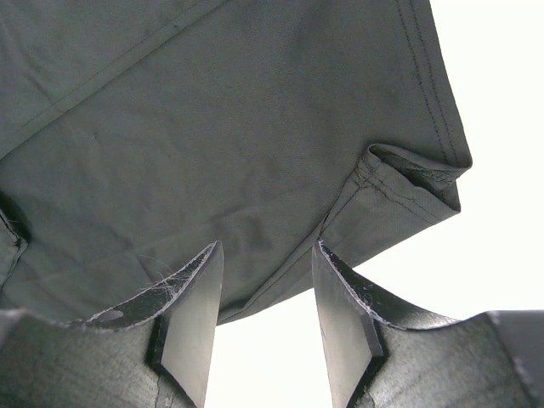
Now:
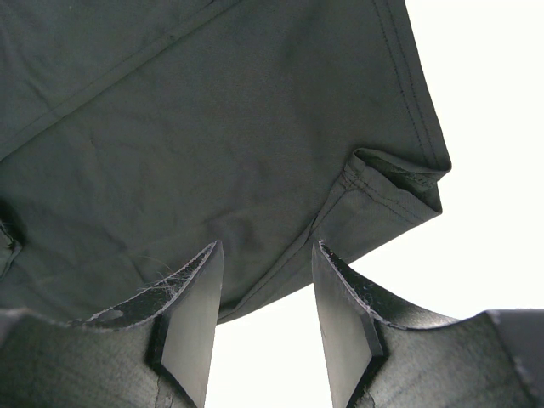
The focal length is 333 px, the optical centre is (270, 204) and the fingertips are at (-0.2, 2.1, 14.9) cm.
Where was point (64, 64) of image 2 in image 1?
[65, 56]
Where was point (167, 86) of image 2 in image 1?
[171, 78]
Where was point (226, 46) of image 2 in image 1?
[233, 35]
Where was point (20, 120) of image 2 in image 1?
[22, 115]
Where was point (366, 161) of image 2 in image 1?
[381, 158]
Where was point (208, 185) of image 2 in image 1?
[215, 182]
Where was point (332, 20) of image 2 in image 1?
[346, 7]
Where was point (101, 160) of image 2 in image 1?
[105, 156]
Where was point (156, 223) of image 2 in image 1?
[162, 220]
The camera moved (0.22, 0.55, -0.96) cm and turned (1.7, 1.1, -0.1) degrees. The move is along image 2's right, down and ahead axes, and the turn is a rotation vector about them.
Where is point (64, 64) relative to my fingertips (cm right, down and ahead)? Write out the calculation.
Match in image 1: (65, 56)
Lens distortion: small
Corrected for the turn = (65, 56) rotated by (-1.7, -1.1, 0.1) degrees = (59, 66)
Parallax in x = 59 - 64 = -5 px, too small to triangulate
Depth ~ 25.2 cm
Right of the camera ~ -15.8 cm
Down from the camera ~ -10.8 cm
From the fingertips = (right, down, depth) - fingertips = (-15.8, -10.8, 25.2) - (-0.2, 2.1, 14.9) = (-15.6, -12.9, 10.3) cm
Between the fingers? no
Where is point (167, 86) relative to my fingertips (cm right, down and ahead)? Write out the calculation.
Match in image 1: (171, 78)
Lens distortion: small
Corrected for the turn = (171, 78) rotated by (-1.7, -1.1, 0.1) degrees = (165, 88)
Parallax in x = 165 - 167 = -2 px, too small to triangulate
Depth ~ 24.3 cm
Right of the camera = (x - centre x) * depth / focal length = (167 - 270) * 24.3 / 333 = -7.5 cm
Down from the camera = (y - centre y) * depth / focal length = (86 - 204) * 24.3 / 333 = -8.6 cm
From the fingertips = (right, down, depth) - fingertips = (-7.5, -8.6, 24.3) - (-0.2, 2.1, 14.9) = (-7.3, -10.7, 9.4) cm
Between the fingers? no
